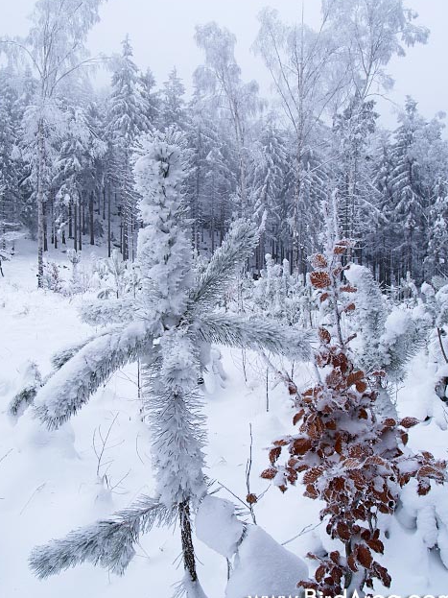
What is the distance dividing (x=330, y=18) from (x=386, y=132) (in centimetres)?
1678

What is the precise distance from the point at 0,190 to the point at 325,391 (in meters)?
25.4

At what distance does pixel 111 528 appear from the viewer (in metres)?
1.16

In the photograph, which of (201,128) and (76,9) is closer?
(76,9)

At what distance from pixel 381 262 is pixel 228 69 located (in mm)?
18598

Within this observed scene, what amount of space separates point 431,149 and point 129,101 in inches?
804

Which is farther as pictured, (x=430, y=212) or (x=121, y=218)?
(x=121, y=218)

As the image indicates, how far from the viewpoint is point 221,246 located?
4.02 ft

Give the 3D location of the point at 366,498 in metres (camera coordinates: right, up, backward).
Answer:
(0.64, -0.90, -1.66)

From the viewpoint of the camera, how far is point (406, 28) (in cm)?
1232

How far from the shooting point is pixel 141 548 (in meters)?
2.44

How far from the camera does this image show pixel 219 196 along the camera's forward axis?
2637 cm

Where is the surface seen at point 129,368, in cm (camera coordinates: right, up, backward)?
(-152, -110, -585)

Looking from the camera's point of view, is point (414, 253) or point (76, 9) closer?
point (76, 9)

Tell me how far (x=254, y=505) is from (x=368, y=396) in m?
1.86

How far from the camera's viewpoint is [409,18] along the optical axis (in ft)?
40.8

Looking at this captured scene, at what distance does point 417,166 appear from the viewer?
78.0 ft

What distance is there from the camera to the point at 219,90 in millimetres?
14099

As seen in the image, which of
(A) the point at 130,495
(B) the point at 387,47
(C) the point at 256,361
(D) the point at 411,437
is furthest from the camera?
(B) the point at 387,47

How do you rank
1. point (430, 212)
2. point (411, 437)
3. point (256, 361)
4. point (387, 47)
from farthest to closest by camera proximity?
point (430, 212)
point (387, 47)
point (256, 361)
point (411, 437)

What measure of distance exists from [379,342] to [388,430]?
3.60 ft

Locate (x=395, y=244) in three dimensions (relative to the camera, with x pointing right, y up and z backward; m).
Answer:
(12.12, 3.86, -25.58)

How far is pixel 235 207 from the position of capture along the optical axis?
78.7ft
